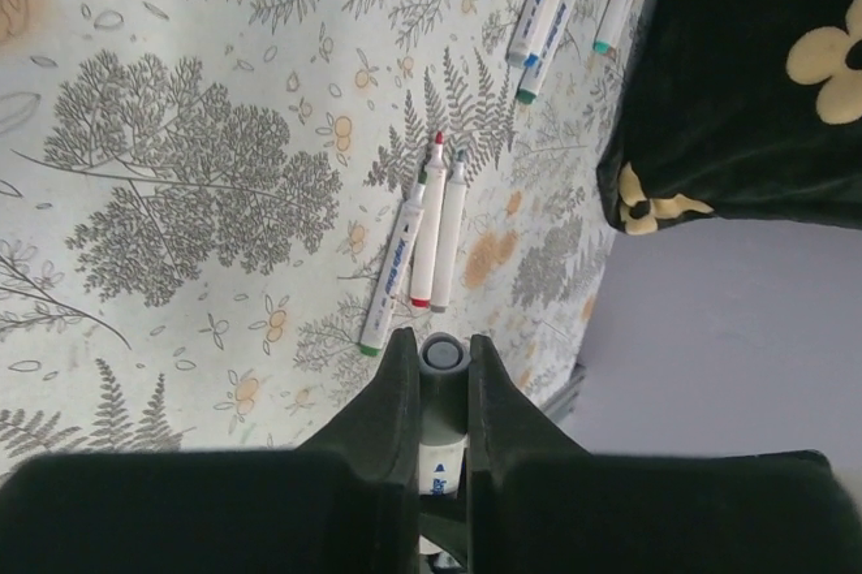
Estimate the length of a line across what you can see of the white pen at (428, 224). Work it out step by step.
True size ≈ 10.9 cm
Edges: (419, 306), (439, 131)
Size in pixels = sqrt((439 - 419)^2 + (306 - 131)^2) = 176 px
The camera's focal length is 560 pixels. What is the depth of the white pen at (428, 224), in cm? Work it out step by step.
Distance from the camera = focal length * true size / size in pixels = 560 * 10.9 / 176 = 34.7 cm
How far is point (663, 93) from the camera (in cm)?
54.5
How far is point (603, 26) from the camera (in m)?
0.47
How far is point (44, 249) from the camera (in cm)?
17.1
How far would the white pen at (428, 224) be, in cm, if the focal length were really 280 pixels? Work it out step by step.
Distance from the camera = focal length * true size / size in pixels = 280 * 10.9 / 176 = 17.3 cm
